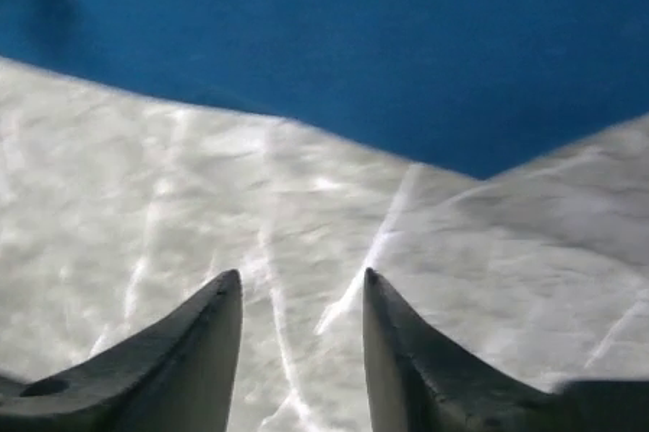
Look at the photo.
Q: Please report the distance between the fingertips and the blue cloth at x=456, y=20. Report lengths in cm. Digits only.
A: 7.7
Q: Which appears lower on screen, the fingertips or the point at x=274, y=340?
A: the point at x=274, y=340
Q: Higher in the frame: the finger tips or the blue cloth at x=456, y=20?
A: the blue cloth at x=456, y=20
